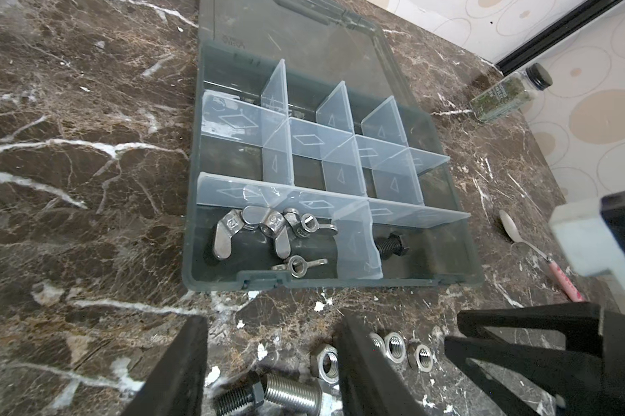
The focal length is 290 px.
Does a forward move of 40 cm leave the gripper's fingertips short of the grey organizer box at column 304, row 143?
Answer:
no
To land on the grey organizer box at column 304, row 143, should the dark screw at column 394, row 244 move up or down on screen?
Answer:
up
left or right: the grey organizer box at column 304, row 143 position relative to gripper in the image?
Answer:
right
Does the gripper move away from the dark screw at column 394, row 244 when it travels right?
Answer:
no
